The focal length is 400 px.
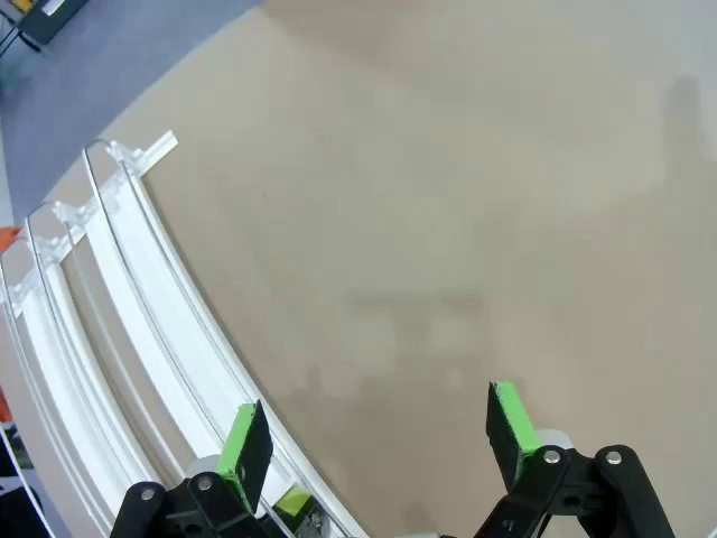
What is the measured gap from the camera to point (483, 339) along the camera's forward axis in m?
0.239

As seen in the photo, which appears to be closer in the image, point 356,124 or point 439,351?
point 439,351

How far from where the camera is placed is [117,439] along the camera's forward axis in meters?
0.261

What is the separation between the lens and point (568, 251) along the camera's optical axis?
0.779ft

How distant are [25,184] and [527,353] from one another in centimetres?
168.6

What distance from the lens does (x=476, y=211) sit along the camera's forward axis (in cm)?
24.9

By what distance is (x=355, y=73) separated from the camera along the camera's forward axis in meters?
0.273

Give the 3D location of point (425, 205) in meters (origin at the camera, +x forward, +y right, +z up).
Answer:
(0.254, 0.037, 0.054)

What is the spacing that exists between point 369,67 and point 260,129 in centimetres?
9.3

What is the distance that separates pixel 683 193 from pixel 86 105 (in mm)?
1651

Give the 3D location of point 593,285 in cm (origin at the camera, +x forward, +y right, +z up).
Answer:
(23.3, 14.5, 0.3)

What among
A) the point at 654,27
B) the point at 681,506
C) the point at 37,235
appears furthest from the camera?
the point at 37,235

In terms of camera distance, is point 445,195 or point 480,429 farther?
point 445,195

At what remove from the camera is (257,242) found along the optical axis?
266 millimetres

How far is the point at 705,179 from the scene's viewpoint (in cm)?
22.7

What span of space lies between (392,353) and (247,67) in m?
0.252

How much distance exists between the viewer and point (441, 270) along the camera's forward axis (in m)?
0.247

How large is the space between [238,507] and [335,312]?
0.172 meters

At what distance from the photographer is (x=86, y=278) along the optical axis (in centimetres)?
28.4

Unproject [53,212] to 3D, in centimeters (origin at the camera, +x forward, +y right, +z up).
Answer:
(29.4, -29.3, 7.2)

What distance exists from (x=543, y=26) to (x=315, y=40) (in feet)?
0.615

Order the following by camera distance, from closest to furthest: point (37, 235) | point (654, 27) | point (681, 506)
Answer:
point (681, 506) → point (654, 27) → point (37, 235)
